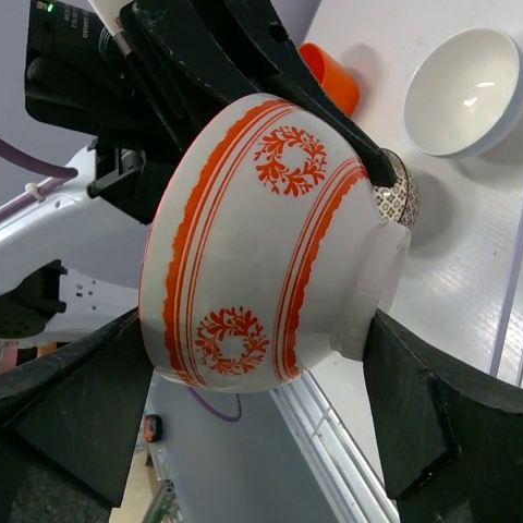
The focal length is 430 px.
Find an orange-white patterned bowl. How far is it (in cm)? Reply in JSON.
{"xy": [271, 264], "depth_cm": 11.5}
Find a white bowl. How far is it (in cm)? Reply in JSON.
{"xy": [467, 93], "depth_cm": 42.6}
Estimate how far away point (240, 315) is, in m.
0.12
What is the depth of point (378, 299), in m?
0.13
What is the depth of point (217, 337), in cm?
12.0
